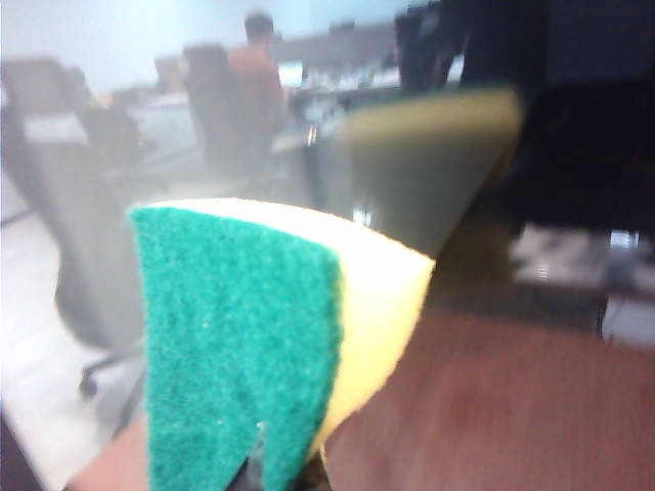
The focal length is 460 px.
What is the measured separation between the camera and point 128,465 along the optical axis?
55.8 centimetres

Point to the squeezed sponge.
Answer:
(247, 327)

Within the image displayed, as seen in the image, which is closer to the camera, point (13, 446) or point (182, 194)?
point (13, 446)

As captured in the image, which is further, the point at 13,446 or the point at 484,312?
the point at 484,312

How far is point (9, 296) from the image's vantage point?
534 mm

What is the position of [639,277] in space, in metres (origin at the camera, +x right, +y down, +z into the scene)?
(0.458, 0.050, 0.700)

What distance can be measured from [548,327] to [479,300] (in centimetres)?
11.3

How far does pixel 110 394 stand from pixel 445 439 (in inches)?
17.64

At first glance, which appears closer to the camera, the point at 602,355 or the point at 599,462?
the point at 599,462

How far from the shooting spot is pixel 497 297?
75.6 centimetres

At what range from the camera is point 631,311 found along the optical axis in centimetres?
67.8

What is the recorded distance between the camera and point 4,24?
0.506 metres

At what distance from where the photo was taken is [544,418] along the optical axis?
53.5cm

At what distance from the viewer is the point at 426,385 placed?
60.6 centimetres

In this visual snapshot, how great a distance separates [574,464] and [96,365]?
1.926ft

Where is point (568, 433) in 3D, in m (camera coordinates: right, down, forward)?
(0.259, 0.208, 0.515)

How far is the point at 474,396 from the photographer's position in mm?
577

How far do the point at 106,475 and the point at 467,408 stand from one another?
1.424 feet
